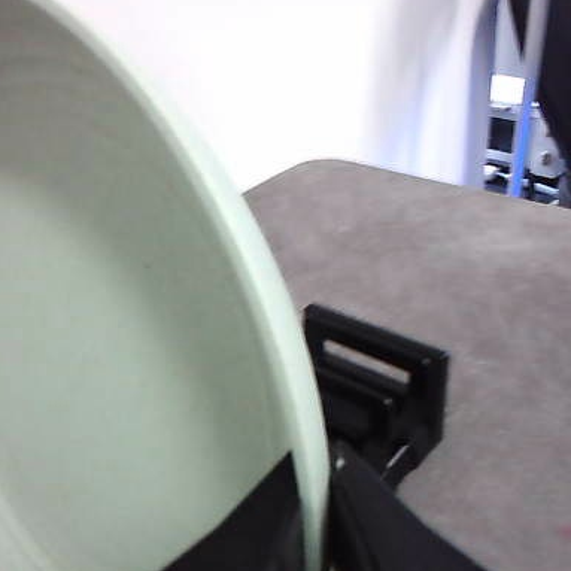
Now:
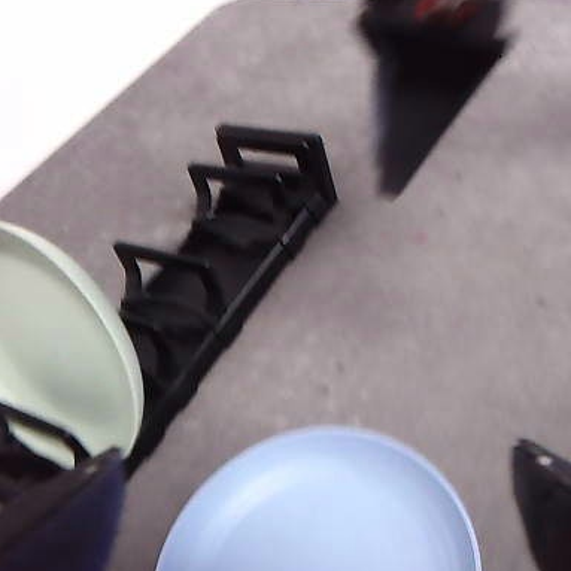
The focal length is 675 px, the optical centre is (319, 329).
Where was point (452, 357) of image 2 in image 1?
out of view
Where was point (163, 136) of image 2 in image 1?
hidden
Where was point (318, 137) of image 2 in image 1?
[443, 353]
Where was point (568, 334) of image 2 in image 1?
out of view
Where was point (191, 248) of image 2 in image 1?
hidden
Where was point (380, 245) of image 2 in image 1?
[506, 527]
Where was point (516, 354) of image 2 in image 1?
out of view
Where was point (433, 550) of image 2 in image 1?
out of view
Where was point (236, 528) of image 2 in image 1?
out of view
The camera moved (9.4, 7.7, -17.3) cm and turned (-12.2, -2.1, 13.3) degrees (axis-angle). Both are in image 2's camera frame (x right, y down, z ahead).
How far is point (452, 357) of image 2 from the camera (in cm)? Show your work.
In image 1: out of view, so can't triangulate
Depth ≈ 51.1 cm
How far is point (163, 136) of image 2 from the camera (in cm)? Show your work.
In image 1: hidden, so can't triangulate
Depth ≈ 83.6 cm
